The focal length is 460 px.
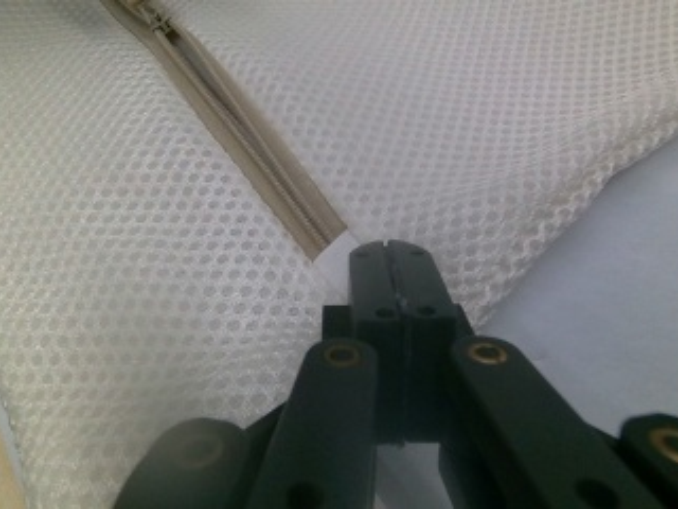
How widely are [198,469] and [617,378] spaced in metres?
0.10

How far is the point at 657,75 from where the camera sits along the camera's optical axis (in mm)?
130

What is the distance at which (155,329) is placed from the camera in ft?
0.29

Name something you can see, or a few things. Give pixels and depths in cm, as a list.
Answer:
- small zipper slider [153, 24]: 15.3 cm

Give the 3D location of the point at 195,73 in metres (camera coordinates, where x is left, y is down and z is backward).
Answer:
(0.041, -0.052, -0.132)

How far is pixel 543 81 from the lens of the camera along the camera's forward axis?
0.14m

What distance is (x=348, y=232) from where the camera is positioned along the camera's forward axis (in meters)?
0.10

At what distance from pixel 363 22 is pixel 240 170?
0.10m

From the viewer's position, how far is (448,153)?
0.381 ft

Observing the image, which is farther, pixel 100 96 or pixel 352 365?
pixel 100 96

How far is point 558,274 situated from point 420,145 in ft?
0.16

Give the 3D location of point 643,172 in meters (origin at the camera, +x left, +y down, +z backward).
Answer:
(-0.084, -0.022, -0.125)

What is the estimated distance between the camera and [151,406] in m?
0.08

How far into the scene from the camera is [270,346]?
8.7 cm

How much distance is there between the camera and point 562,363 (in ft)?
0.36

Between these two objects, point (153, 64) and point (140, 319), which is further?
point (153, 64)

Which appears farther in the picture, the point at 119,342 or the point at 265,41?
the point at 265,41

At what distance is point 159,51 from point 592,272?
0.14 m
